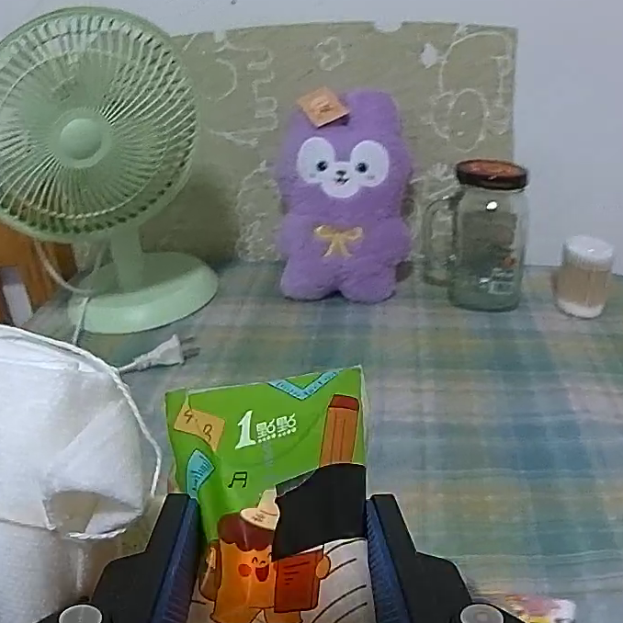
Prompt: Is the pouch closer to the image's left edge than to its right edge? Answer in JSON.
Response: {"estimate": "yes"}

Prompt: Would it be a mistake to say the purple plush toy is farther from the camera than the green tissue pack? Answer in JSON.
Response: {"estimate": "no"}

Prompt: Calling sorted(objects, key=lambda o: o.y) on pixel coordinates with y pointing down, which is last, the green tissue pack or the purple plush toy? Answer in JSON.
Response: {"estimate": "the green tissue pack"}

Prompt: Moving the pouch the least distance sideways to touch a side border, which border, left or right, would it touch? Answer in JSON.
Response: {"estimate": "left"}

Prompt: A graduated filter darkens the photo progressively toward its top edge. Which of the pouch or the purple plush toy gets darkened more? Answer in JSON.
Response: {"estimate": "the purple plush toy"}

